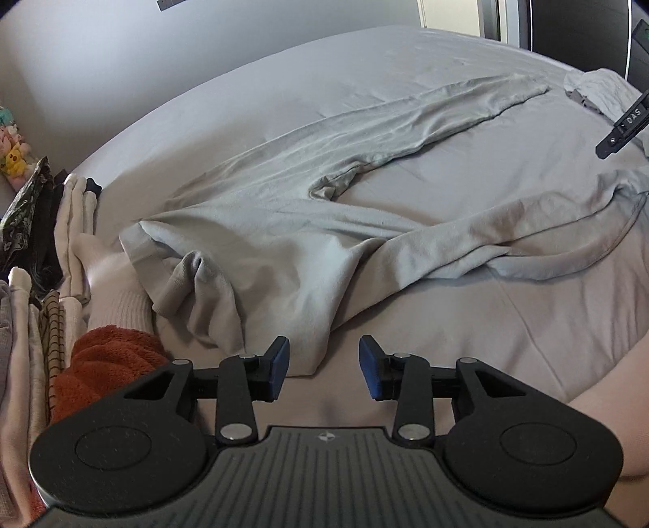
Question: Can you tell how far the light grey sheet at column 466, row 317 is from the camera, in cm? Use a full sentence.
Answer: The light grey sheet at column 466, row 317 is at a depth of 21.7 cm.

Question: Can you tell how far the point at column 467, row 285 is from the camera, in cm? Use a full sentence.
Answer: The point at column 467, row 285 is at a depth of 23.2 cm.

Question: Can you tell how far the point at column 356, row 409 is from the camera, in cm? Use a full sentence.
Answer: The point at column 356, row 409 is at a depth of 19.5 cm.

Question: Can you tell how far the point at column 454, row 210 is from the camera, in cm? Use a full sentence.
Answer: The point at column 454, row 210 is at a depth of 28.6 cm.

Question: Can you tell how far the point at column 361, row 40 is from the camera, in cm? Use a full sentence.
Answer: The point at column 361, row 40 is at a depth of 87.3 cm.

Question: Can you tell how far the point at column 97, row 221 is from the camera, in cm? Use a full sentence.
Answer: The point at column 97, row 221 is at a depth of 46.4 cm.

